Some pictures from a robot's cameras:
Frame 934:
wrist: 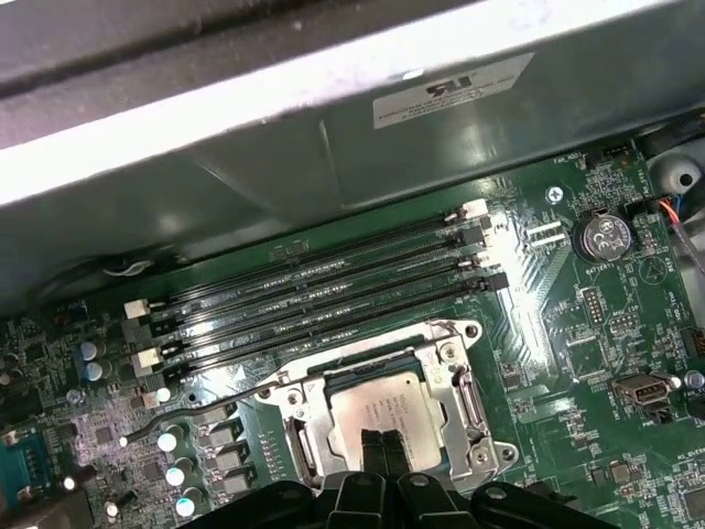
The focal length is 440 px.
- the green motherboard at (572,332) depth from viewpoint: 190mm
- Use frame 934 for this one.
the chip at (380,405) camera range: 182mm
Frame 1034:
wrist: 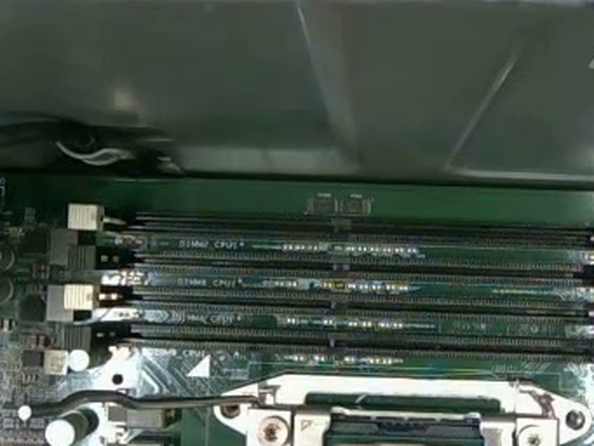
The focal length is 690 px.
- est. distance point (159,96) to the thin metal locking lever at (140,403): 95mm
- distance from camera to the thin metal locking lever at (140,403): 188mm
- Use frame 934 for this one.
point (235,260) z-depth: 192mm
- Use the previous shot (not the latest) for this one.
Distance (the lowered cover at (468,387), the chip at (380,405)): 38mm
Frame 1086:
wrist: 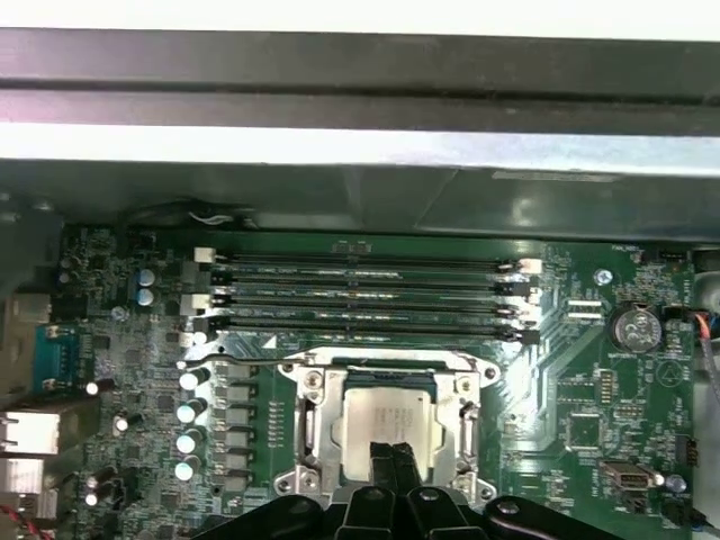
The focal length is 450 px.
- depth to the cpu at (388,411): 199mm
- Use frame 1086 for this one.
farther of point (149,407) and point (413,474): Point (149,407)
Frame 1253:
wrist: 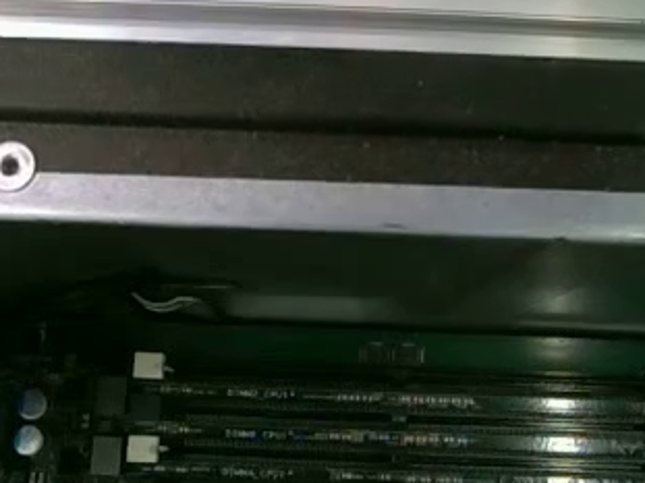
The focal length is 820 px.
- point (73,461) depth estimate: 213mm
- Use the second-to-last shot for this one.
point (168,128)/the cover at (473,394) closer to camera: Point (168,128)
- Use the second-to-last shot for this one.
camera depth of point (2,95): 63mm
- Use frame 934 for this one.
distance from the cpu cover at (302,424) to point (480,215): 117mm
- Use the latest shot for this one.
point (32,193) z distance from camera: 78mm
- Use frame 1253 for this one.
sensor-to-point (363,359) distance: 224mm
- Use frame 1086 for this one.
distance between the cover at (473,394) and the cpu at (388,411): 39mm
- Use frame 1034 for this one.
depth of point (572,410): 179mm
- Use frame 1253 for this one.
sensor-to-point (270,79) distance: 81mm
